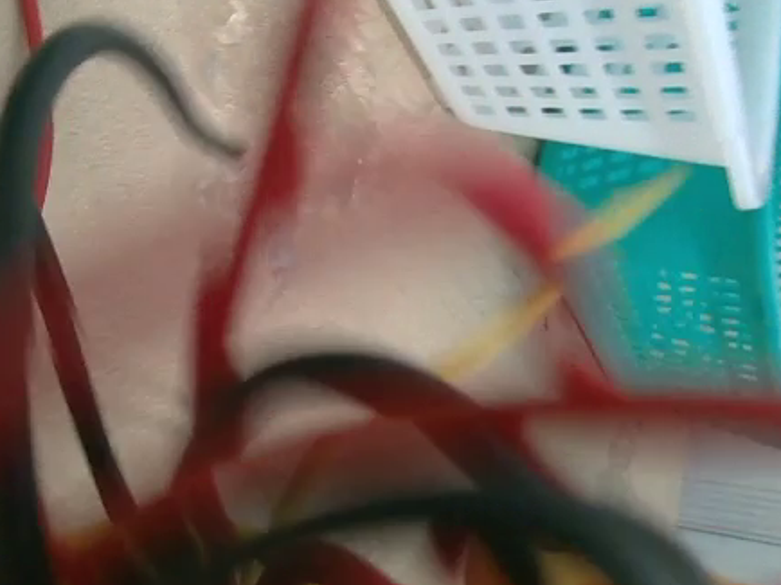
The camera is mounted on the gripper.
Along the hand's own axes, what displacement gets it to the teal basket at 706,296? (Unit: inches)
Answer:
6.7 in right, 2.2 in down, 7.5 in forward
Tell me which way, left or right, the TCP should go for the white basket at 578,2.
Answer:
right
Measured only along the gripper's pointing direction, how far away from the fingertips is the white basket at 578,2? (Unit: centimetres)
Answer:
roughly 13.4 cm
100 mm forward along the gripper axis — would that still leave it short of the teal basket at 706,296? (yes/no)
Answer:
yes
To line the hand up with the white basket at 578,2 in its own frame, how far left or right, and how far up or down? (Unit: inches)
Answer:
3.0 in right, 2.3 in up
